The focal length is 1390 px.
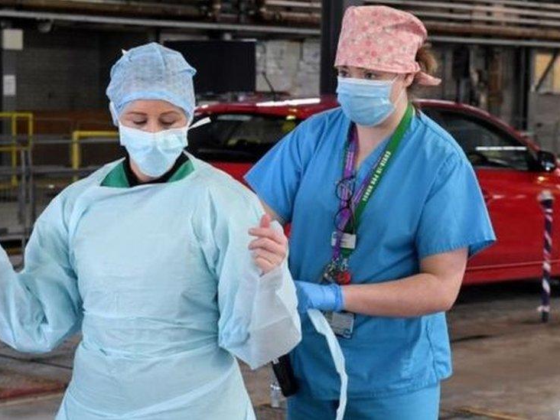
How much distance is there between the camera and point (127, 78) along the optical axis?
3.30 m

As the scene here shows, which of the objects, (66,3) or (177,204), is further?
(66,3)

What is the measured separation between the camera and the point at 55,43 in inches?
1012

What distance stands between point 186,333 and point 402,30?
1081 millimetres

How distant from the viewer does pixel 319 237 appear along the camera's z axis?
12.7 ft

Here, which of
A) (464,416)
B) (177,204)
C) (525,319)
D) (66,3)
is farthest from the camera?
(66,3)

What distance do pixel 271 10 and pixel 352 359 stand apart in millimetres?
20753

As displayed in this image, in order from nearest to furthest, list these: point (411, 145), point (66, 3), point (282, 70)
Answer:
point (411, 145) → point (66, 3) → point (282, 70)

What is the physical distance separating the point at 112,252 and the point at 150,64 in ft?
1.49

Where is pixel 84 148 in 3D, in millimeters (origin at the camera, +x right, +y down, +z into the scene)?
(-3431, -1074, 24382)

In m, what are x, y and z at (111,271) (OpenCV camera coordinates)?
(-0.40, 0.14, 3.26)

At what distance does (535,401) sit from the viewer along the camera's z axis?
27.2 ft

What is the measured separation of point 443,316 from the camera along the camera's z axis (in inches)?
156

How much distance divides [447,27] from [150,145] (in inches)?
972

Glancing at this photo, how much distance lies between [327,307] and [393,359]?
38 centimetres

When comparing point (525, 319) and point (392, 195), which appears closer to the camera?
point (392, 195)

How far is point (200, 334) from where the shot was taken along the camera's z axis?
3.29 metres

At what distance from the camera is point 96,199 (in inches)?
132

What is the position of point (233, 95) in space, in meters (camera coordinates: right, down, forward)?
(-0.52, -1.28, 15.52)

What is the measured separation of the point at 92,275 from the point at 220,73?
39.1ft

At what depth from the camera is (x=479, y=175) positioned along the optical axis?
1138 centimetres

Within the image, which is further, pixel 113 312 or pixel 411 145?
pixel 411 145

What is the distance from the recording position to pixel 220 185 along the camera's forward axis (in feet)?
10.8
